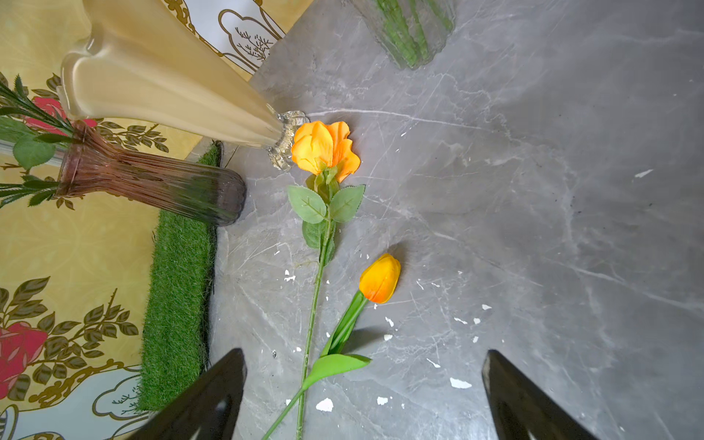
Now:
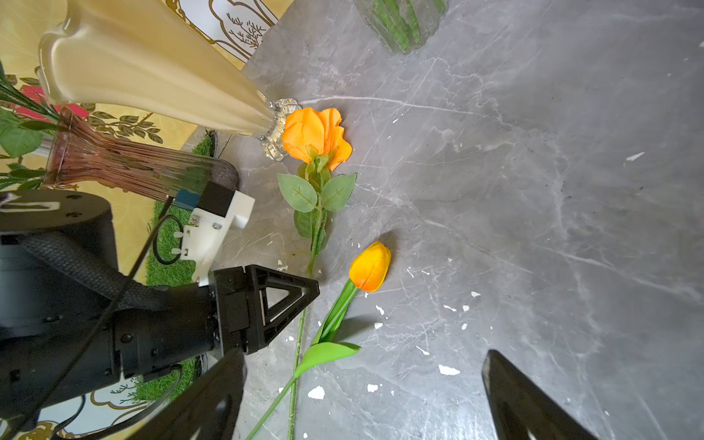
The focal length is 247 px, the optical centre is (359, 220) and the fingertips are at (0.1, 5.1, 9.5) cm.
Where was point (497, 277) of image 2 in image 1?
[508, 290]
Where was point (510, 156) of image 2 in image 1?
[519, 171]
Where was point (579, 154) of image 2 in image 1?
[588, 170]
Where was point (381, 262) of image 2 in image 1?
[391, 274]
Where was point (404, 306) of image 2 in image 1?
[414, 318]
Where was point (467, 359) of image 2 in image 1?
[478, 373]
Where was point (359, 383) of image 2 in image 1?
[369, 395]
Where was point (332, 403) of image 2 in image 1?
[340, 415]
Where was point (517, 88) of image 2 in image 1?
[525, 104]
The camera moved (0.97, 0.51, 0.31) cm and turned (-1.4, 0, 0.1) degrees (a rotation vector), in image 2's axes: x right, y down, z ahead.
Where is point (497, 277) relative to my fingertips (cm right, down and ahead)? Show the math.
Same point in image 1: (508, 290)
Lens distortion: small
Without the rotation = (508, 290) rotated by (1.4, 0, -0.1) degrees = (507, 283)
Shift in x = 507 − 497 = 10 px
Pixels from centre = 507 − 359 = 148 px
Depth = (focal length × move right − pixels from centre × move ahead) ÷ shift = (247 × 0.97 − 148 × 0.31) ÷ 10 = (239.59 − 45.88) ÷ 10 = 193.71 ÷ 10 = 19.4 cm
Right of the camera ≈ 10.8 cm
Down from the camera ≈ 4.1 cm
Offset = (right, down, depth) − fingertips = (10.8, 4.1, 19.4) − (0.1, 5.1, 9.5) = (10.7, -1.0, 9.9) cm
If I closed now, would that point be between the fingertips? no
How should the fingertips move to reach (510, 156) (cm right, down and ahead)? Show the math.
Same point in image 1: (519, 171)
Lens distortion: small
Without the rotation = (519, 171) rotated by (1.4, 0, -0.1) degrees = (520, 164)
Shift in x = 520 − 510 = 10 px
Pixels from centre = 520 − 359 = 161 px
Depth = (focal length × move right − pixels from centre × move ahead) ÷ shift = (247 × 0.97 − 161 × 0.31) ÷ 10 = (239.59 − 49.91) ÷ 10 = 189.68 ÷ 10 = 19.0 cm
Right of the camera ≈ 11.6 cm
Down from the camera ≈ -4.6 cm
Offset = (right, down, depth) − fingertips = (11.6, -4.6, 19.0) − (0.1, 5.1, 9.5) = (11.5, -9.7, 9.5) cm
If I closed now, would that point be between the fingertips? no
